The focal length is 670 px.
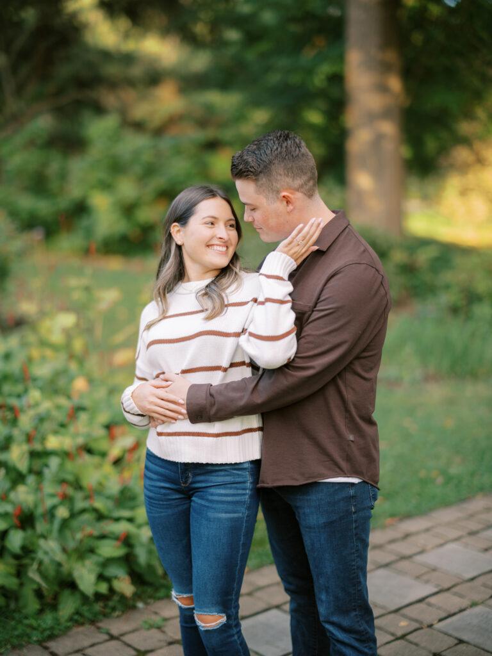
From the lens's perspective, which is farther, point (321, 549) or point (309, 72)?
point (309, 72)

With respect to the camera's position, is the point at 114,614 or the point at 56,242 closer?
the point at 114,614

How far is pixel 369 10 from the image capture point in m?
9.98

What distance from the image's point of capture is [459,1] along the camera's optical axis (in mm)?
9852

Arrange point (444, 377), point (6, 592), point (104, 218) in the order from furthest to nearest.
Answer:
point (104, 218)
point (444, 377)
point (6, 592)

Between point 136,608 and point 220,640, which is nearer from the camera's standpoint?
point 220,640

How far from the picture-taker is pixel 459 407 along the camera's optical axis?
20.8 ft

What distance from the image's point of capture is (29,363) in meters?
4.12

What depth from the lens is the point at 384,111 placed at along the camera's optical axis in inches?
408

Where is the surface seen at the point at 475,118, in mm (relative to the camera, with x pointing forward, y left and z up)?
(13570, -4622, 4223)

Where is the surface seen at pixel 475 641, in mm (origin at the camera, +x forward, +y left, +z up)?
(2889, -984, -1344)

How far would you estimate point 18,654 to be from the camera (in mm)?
2848

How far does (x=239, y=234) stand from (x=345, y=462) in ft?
2.88

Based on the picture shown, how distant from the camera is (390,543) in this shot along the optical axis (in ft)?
12.8

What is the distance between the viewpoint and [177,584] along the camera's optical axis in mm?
2268

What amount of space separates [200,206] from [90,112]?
50.9 ft

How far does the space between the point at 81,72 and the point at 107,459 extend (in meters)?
13.5

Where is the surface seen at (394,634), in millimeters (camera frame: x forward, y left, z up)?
(2982, -656, -1356)

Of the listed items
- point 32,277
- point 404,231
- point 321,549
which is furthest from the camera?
point 404,231

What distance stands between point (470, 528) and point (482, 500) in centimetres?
50

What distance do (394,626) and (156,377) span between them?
5.63ft

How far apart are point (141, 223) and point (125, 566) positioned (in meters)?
13.3

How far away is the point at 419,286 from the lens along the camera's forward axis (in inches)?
385
